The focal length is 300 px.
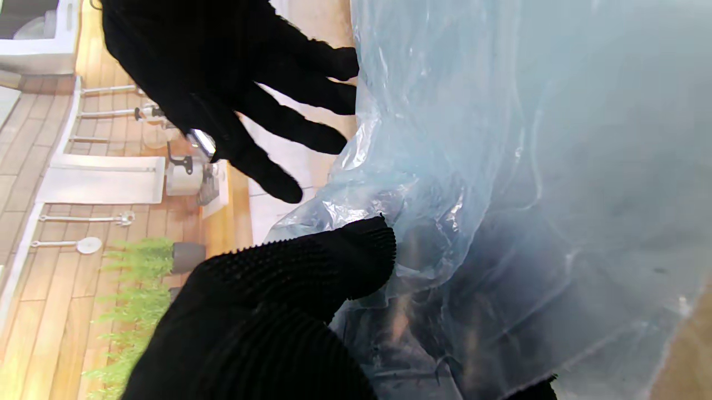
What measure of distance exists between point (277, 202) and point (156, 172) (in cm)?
23.3

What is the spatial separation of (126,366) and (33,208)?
306 mm

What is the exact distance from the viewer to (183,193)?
1.879ft

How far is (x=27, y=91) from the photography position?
0.591 meters

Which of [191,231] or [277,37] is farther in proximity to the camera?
[191,231]

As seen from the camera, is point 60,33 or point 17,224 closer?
point 17,224

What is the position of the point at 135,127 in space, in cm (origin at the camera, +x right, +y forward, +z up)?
(-42.8, 60.8, 16.7)

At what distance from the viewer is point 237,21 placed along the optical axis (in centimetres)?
17.5

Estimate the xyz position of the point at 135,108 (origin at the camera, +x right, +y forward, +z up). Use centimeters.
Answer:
(-44.1, 62.5, 21.2)

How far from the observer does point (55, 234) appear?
1.524 ft

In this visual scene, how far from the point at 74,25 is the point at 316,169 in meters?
0.652

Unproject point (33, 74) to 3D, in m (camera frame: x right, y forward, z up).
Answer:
(-0.646, 0.610, 0.279)

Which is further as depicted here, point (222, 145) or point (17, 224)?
point (17, 224)

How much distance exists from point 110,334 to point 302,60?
45.0 centimetres

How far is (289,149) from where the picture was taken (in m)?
0.663

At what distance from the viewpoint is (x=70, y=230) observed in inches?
18.69

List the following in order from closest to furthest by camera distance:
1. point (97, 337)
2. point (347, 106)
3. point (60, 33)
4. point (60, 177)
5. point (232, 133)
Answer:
1. point (232, 133)
2. point (347, 106)
3. point (97, 337)
4. point (60, 177)
5. point (60, 33)

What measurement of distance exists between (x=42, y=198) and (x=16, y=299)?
17.3 centimetres

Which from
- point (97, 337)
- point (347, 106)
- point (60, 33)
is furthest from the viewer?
point (60, 33)

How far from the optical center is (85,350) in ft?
1.280

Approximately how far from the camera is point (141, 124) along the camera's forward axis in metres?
0.612

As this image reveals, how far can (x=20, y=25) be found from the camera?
64.3 centimetres

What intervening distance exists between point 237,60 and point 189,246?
0.431 metres
